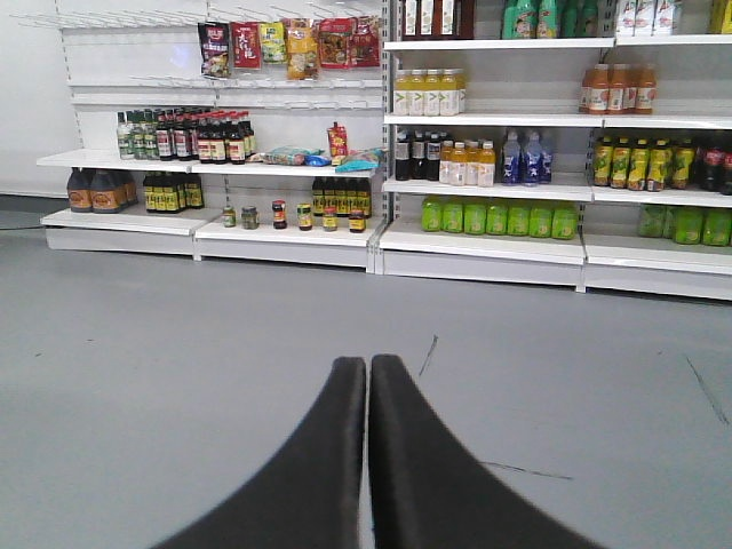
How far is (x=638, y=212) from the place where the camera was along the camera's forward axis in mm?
2545

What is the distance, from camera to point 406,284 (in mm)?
2478

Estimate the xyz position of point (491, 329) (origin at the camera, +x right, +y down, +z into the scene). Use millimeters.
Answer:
(468, 265, 2081)

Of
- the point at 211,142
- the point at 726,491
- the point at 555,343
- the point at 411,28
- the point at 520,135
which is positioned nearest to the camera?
the point at 726,491

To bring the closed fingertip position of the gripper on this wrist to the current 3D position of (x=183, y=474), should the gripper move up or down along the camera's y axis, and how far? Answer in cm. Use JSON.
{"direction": "down", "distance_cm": 50.6}

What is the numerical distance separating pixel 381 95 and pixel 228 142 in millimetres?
757

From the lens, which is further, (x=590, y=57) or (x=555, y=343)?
(x=590, y=57)

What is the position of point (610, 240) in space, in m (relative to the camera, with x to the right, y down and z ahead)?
(1.078, -0.076, 2.487)

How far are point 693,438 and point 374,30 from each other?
79.17 inches

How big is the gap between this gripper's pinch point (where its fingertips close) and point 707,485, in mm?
1552

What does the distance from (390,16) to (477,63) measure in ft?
1.462

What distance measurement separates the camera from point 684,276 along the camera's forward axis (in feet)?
7.353

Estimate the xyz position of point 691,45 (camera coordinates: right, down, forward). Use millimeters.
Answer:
(1303, -850, 2261)

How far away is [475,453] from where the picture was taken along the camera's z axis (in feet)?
4.795

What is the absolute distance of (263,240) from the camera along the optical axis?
2659 millimetres

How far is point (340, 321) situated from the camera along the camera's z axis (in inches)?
85.10

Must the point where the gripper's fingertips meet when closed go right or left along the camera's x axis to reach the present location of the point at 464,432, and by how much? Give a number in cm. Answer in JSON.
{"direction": "right", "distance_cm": 27.4}

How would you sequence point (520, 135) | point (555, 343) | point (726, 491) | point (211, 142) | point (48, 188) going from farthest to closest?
1. point (48, 188)
2. point (211, 142)
3. point (520, 135)
4. point (555, 343)
5. point (726, 491)

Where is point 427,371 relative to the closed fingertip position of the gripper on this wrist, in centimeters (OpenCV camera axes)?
(20.4, 33.7, 170.8)

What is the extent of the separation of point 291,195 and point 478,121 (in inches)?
42.07

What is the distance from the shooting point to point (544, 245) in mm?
2456

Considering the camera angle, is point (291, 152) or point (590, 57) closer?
point (590, 57)

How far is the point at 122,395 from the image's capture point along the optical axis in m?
1.734

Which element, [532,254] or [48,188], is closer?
[532,254]

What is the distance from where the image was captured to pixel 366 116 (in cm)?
274.1

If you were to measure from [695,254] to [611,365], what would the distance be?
80.7 centimetres

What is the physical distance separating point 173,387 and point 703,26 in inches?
94.32
